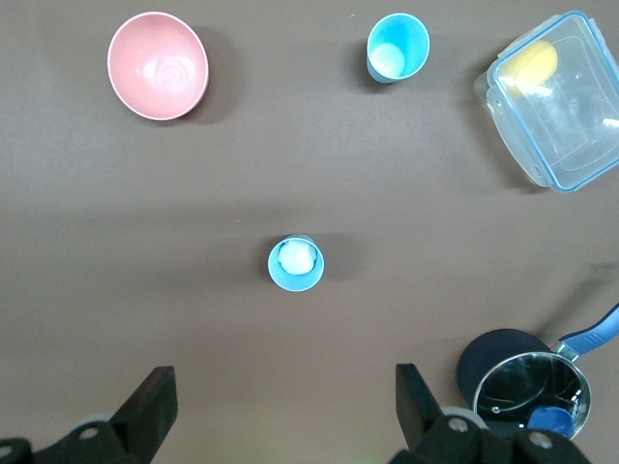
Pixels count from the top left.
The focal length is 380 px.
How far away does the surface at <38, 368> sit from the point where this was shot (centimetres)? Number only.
64.3
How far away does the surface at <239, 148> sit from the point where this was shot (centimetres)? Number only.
56.1
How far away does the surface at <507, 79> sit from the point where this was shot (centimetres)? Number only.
47.5
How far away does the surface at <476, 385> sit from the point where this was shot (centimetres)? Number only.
55.3
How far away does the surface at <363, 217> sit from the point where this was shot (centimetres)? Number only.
57.9
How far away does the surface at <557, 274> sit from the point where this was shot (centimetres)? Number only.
59.1
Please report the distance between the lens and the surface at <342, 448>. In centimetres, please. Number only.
66.6
